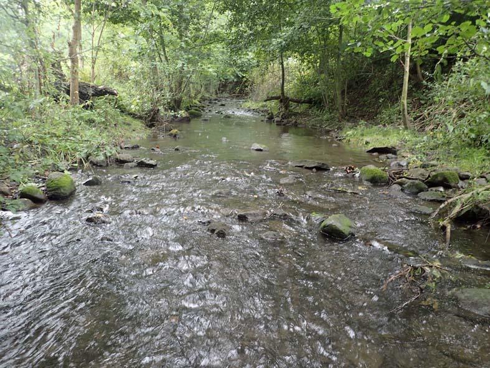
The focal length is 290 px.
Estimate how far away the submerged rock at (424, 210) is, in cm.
538.7
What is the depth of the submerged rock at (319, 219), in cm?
503.5
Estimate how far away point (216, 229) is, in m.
4.586
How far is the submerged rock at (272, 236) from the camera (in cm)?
446.9
